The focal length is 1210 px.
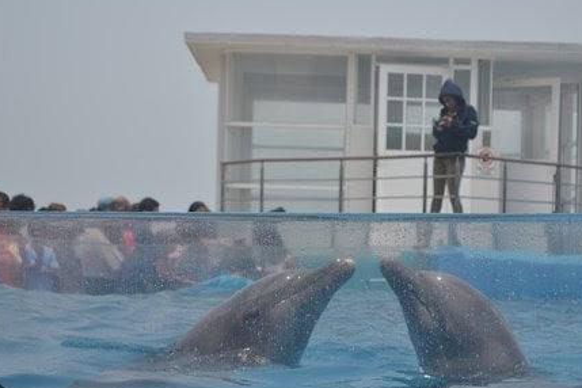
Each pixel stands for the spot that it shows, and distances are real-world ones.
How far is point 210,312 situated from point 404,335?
769mm

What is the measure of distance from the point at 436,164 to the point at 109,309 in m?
10.1

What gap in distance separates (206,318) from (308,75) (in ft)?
43.1

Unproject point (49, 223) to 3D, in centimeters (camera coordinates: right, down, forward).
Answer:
(-97, 12, 490)

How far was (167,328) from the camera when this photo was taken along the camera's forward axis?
4.77 m

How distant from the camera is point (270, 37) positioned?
1716 cm

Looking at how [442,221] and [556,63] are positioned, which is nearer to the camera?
[442,221]

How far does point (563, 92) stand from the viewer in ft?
61.4

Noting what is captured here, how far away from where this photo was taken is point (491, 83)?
17656 millimetres

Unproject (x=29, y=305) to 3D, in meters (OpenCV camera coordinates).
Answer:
(-1.05, 0.45, 4.90)

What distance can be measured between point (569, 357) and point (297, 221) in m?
1.15

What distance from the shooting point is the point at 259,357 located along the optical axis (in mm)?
4641

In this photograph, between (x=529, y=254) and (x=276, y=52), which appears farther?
(x=276, y=52)

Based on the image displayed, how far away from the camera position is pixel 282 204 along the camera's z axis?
17306 mm

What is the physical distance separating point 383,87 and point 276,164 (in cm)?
188

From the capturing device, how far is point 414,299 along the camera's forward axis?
15.2ft

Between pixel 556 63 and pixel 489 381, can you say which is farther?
pixel 556 63

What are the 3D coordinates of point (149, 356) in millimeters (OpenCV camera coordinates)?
(-535, 615, 4601)

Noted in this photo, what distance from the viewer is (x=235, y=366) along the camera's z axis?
4.56 m

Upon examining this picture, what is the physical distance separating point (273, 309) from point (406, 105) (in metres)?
12.9

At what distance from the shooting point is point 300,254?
4.77 metres
